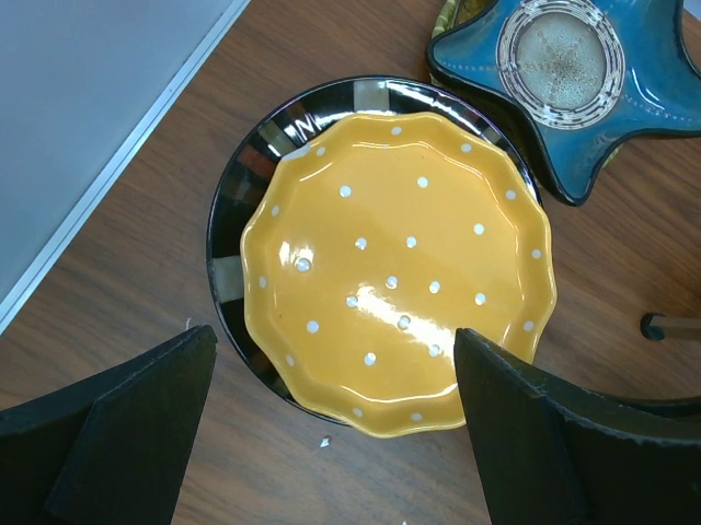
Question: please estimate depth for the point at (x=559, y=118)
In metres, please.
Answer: 0.313 metres

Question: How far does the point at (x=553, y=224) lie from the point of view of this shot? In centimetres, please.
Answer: 35.0 centimetres

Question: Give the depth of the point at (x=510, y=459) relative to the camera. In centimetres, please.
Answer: 9.6 centimetres

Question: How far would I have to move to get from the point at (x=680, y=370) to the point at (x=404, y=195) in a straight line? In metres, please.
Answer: 0.300 metres

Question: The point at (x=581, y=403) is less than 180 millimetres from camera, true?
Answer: yes

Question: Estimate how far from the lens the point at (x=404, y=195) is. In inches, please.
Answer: 10.7 inches

